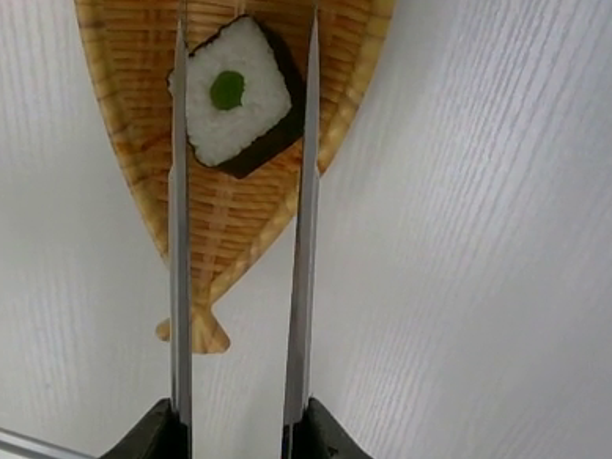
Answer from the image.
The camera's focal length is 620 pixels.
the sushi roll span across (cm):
4.4
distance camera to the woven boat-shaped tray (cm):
21.8
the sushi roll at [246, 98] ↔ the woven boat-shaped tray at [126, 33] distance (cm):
5.1
